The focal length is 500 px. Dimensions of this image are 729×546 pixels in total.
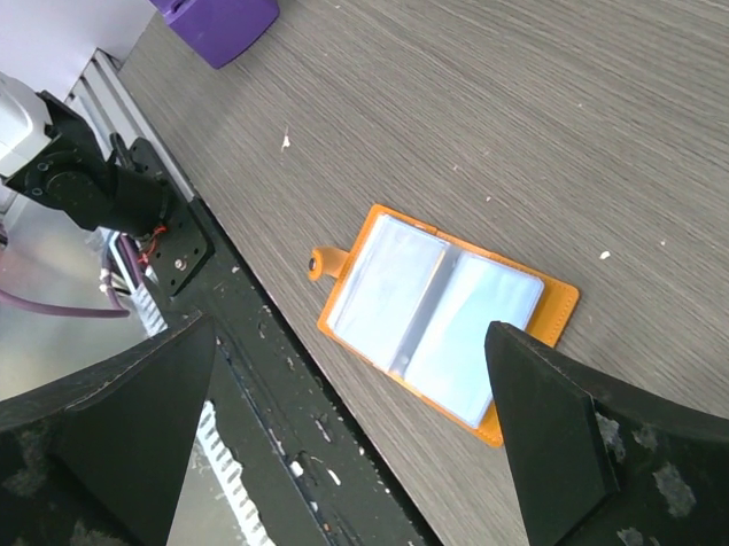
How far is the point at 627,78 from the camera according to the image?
0.30 meters

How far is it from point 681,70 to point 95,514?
13.32 inches

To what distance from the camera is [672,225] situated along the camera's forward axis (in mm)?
270

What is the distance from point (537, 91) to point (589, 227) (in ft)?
0.33

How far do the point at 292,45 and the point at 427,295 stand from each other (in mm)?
282

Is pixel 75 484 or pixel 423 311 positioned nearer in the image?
pixel 75 484

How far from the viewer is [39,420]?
7.1 cm

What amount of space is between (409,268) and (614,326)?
0.13 m

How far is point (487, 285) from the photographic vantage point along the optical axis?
0.30m

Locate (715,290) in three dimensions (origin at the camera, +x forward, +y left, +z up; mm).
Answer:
(254, -179, -9)

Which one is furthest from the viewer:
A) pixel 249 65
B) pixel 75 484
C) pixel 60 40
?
pixel 60 40

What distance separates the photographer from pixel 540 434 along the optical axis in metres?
0.11

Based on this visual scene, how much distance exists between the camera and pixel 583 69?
31.1cm

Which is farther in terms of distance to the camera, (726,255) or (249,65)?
(249,65)

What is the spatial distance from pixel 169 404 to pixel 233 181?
14.91 inches

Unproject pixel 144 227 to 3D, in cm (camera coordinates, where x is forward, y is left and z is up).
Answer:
(47.7, 21.4, 4.4)

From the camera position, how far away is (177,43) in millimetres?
563

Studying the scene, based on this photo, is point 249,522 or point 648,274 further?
point 249,522

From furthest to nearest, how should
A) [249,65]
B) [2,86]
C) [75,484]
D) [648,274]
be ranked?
[249,65] > [2,86] > [648,274] > [75,484]

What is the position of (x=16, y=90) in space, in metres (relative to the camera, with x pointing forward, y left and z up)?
(0.363, 0.261, 0.137)

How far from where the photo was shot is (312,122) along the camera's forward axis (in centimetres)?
42.6

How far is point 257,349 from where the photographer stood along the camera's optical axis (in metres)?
0.41

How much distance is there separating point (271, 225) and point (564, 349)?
0.841 feet
